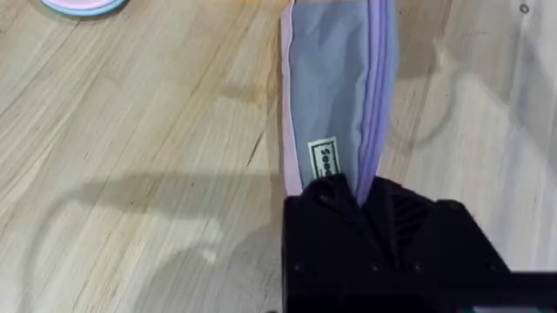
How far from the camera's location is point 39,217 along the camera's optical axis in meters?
0.222

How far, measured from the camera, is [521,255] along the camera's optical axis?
296 millimetres

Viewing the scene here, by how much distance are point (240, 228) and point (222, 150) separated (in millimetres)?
64

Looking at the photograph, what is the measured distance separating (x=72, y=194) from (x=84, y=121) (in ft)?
0.183

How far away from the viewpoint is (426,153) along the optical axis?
0.978ft

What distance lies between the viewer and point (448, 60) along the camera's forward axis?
32.7cm

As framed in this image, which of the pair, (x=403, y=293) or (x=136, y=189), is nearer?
(x=403, y=293)

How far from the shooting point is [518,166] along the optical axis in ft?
1.039

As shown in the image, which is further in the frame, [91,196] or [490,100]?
[490,100]

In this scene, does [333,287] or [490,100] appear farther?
[490,100]

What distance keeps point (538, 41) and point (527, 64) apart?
0.038 meters

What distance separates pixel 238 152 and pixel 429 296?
7.38 inches

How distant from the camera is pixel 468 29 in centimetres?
34.2

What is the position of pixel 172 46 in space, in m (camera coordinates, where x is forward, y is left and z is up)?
(0.269, 0.088, 0.096)

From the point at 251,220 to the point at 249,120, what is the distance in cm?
8.3

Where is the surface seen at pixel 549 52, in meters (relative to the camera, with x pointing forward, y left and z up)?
(0.359, -0.310, 0.121)

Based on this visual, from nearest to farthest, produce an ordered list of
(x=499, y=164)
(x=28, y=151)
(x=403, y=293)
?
1. (x=403, y=293)
2. (x=28, y=151)
3. (x=499, y=164)

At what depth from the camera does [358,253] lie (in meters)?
0.120

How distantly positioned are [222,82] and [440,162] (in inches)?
8.45

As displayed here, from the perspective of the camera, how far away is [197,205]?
0.805ft

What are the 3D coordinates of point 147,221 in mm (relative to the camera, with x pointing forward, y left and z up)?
(236, 96, -46)

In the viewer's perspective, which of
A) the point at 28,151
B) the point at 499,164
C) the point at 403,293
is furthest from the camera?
the point at 499,164

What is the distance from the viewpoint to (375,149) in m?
0.175
